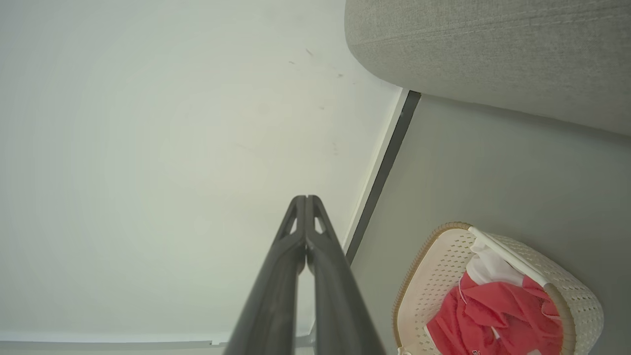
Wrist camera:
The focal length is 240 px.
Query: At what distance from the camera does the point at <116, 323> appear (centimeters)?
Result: 82.0 cm
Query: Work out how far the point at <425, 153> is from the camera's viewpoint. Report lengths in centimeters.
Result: 62.7 cm
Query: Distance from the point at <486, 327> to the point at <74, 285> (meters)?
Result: 1.101 m
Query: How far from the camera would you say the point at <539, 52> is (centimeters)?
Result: 15.6 cm
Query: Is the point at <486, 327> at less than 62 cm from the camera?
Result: yes
